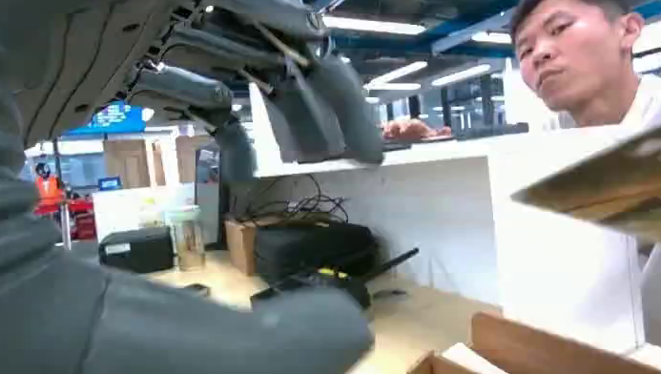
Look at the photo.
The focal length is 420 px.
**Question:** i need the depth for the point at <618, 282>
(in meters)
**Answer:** Roughly 0.445 m.

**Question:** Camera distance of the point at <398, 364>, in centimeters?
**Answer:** About 48.7 cm from the camera.

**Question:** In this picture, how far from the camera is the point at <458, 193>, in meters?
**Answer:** Estimated at 0.677 m.

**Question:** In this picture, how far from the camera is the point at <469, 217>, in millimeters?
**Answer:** It's about 663 mm away.

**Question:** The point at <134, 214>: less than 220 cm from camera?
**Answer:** Yes.

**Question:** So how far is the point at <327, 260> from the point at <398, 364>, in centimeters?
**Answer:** Around 31.5 cm, point to point.

